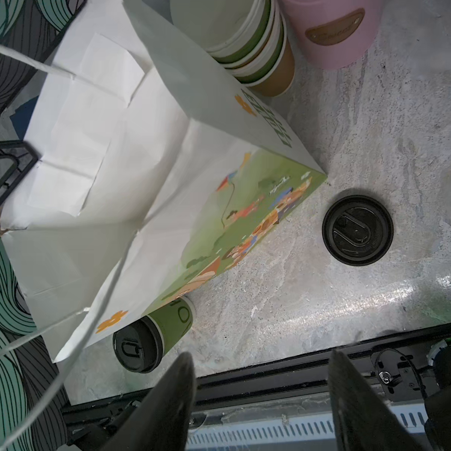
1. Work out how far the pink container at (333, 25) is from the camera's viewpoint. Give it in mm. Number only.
250
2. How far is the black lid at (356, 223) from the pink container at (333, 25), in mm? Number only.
205
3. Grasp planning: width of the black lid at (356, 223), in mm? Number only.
86
